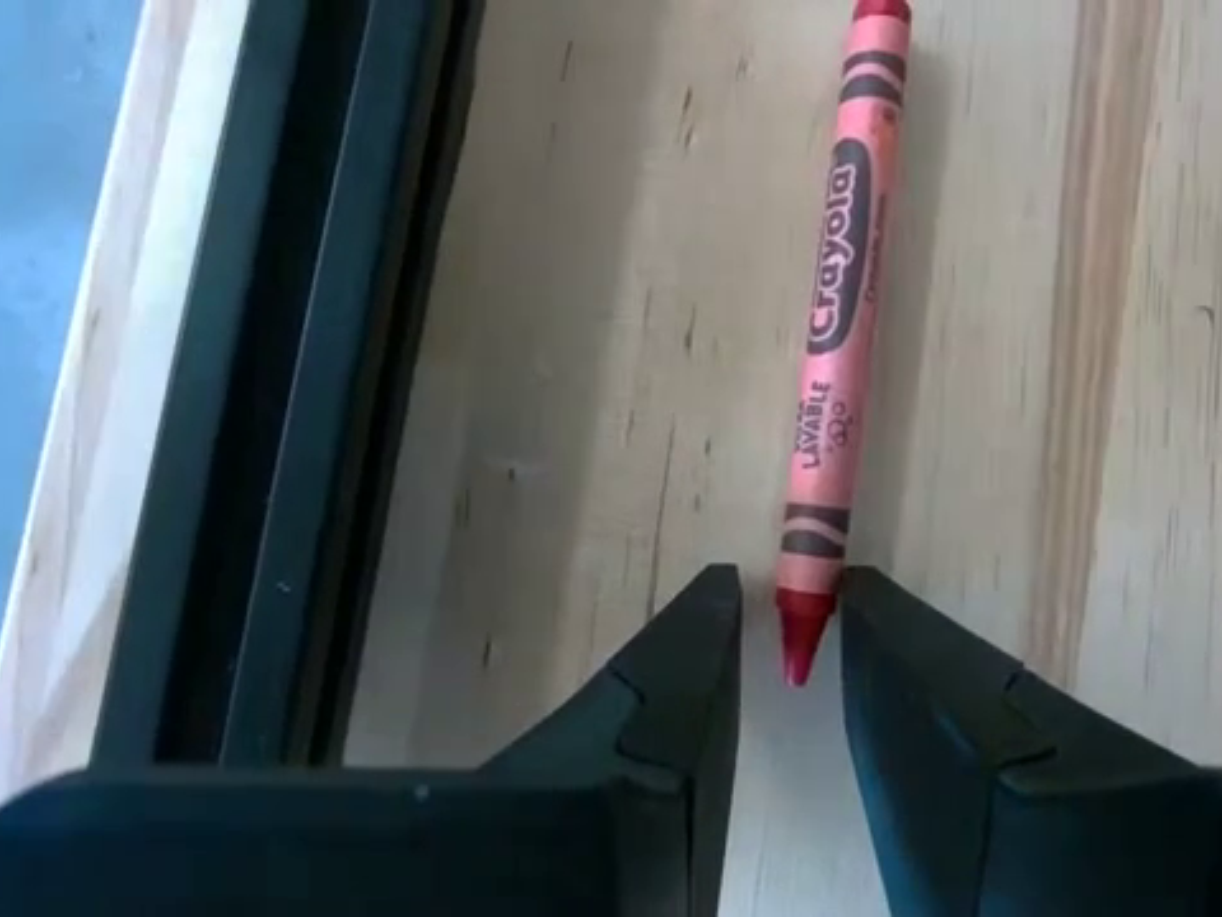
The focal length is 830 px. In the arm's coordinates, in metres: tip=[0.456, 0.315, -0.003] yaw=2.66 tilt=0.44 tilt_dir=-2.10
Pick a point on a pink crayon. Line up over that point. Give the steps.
Pink crayon: pixel (877, 49)
Going straight down, the gripper lands at: (796, 609)
Error right in the image: about 0.010 m
Error up in the image: about 0.071 m
Image right, in the arm's axes = (cos(yaw), sin(yaw)) = (cos(2.66), sin(2.66)) = (-0.886, 0.463)
Image up, in the arm's axes = (-sin(yaw), cos(yaw)) = (-0.463, -0.886)
Move = error right * image right + error up * image up = 0.010 * (-0.886, 0.463) + 0.071 * (-0.463, -0.886) = (-0.042, -0.058) m
Target = tip + move = (0.456, 0.315) + (-0.042, -0.058) = (0.414, 0.257) m
Length of the move = sqrt((-0.042)^2 + (-0.058)^2) = 0.072 m
Lined up before the move (within 0.02 m)? 0.072 >= 0.02, so no
